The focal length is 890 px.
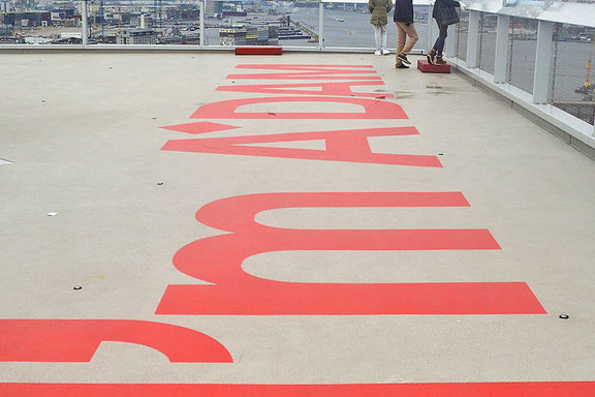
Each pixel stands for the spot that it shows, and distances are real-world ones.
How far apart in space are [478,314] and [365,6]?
1727 centimetres

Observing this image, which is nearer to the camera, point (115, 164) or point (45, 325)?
point (45, 325)

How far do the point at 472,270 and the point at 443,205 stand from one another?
1499 millimetres

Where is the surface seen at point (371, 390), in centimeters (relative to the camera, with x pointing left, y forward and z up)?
(-28, 332, -72)

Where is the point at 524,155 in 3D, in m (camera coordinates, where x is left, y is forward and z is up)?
(-2.07, 8.05, 0.39)

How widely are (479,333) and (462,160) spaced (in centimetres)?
408

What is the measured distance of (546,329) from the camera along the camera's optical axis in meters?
3.92

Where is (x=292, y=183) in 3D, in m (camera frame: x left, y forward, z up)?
(0.03, 6.86, 0.11)

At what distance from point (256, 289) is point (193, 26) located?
53.4 ft

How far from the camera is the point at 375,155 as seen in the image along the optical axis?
8.01 metres

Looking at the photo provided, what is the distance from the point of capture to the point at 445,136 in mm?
9007

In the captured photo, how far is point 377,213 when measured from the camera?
19.6 feet

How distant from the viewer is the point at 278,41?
2032cm

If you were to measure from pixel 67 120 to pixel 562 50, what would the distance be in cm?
540

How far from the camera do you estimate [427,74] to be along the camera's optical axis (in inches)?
608

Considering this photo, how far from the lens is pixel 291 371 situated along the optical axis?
349cm

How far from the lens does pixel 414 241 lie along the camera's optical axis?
17.4 ft

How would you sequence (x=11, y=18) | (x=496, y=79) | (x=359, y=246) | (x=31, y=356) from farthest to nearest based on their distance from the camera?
(x=11, y=18) → (x=496, y=79) → (x=359, y=246) → (x=31, y=356)

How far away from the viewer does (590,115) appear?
28.0ft

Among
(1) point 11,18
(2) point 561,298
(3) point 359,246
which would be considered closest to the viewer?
(2) point 561,298

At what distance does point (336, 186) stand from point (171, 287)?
2.55m

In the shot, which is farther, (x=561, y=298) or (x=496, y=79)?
(x=496, y=79)

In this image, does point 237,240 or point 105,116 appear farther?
point 105,116
